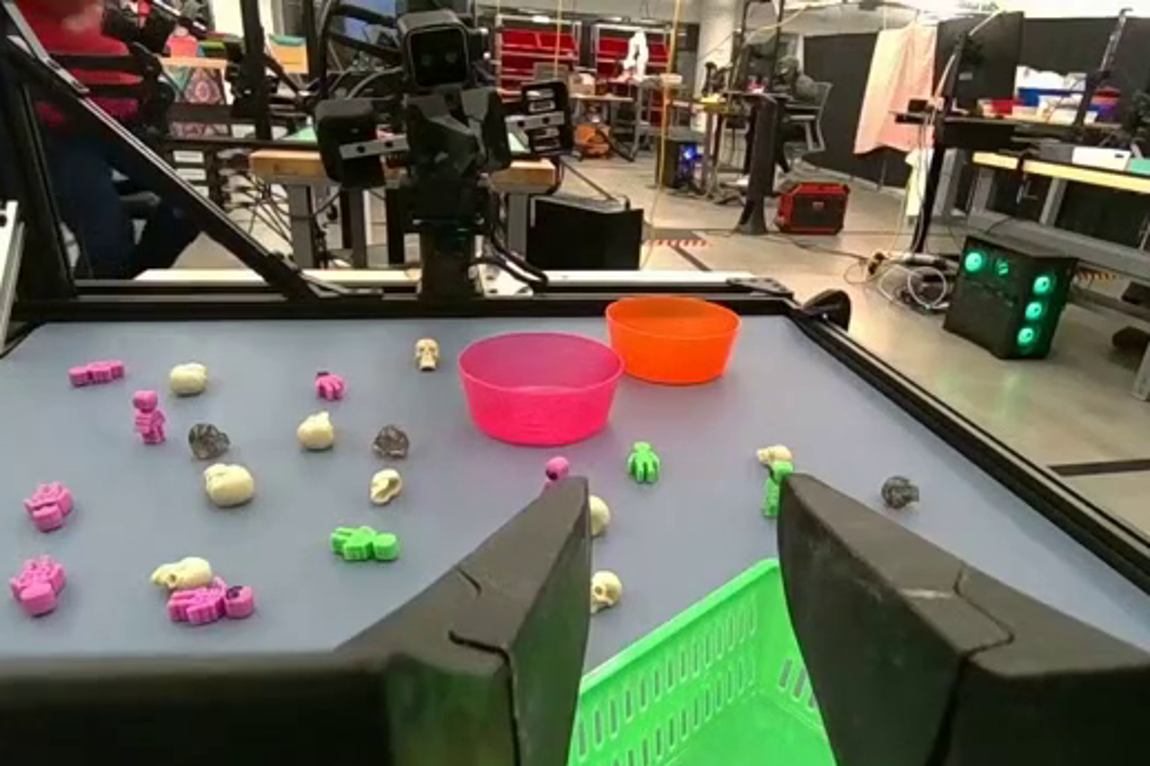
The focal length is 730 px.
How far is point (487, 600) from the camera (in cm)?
6.8
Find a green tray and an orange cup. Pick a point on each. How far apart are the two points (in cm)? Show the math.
Green tray: pixel (698, 724), depth ≈ 27.4 cm
Orange cup: pixel (673, 345), depth ≈ 58.0 cm
Difference in the image plane ≈ 16.7 cm
Depth difference = 58.0 - 27.4 = 30.6 cm
Total distance = sqrt(difference in the image plane^2 + depth difference^2) = sqrt(16.7^2 + 30.6^2) = 34.9 cm
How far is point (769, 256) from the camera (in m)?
3.527
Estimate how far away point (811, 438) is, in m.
0.512
